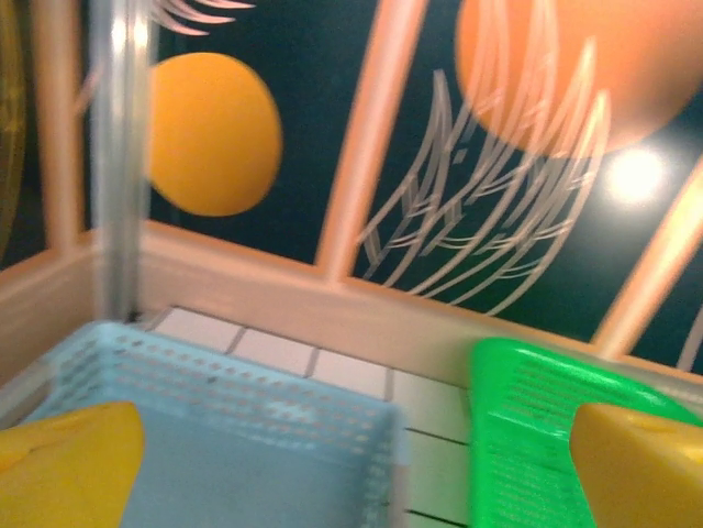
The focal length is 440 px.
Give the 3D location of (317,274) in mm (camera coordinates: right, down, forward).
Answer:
(-38, 10, 533)

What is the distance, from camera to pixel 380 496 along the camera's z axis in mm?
339

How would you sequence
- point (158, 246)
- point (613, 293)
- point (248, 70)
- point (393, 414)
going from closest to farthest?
point (393, 414), point (248, 70), point (613, 293), point (158, 246)

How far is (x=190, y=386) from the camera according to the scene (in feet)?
1.329

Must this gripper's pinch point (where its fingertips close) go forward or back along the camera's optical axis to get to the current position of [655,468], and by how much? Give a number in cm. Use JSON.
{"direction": "back", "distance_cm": 2.3}

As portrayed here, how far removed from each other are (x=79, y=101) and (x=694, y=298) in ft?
2.245

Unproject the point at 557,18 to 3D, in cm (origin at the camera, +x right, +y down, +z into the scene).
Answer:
(19.1, -22.8, 39.6)

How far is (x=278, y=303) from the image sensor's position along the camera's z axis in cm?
55.7

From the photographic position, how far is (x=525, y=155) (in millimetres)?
448

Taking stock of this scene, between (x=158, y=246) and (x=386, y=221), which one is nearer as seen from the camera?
(x=386, y=221)

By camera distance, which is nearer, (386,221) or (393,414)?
(393,414)

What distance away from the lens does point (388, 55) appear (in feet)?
1.394

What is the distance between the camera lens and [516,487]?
17.30 inches

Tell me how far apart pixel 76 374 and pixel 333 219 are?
0.962ft

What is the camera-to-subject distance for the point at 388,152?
46.3 centimetres

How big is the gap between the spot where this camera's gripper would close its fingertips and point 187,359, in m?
0.340

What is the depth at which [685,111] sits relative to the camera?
413 mm

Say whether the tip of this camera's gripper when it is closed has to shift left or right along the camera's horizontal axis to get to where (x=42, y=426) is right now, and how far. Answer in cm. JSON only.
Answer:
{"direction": "left", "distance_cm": 5.7}

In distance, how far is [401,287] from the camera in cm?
52.7

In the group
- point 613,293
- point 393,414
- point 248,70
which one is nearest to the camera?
point 393,414

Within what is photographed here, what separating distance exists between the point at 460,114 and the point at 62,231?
0.425 m

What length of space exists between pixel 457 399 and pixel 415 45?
1.346 feet

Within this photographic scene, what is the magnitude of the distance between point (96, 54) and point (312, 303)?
0.347 meters

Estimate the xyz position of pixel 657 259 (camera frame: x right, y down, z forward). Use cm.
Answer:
(33.9, -0.8, 47.4)

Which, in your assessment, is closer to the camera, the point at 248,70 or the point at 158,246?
the point at 248,70

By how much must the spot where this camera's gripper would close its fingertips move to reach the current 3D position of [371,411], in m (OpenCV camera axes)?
(0.019, 0.096, 0.297)

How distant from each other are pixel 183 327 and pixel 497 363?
38.2cm
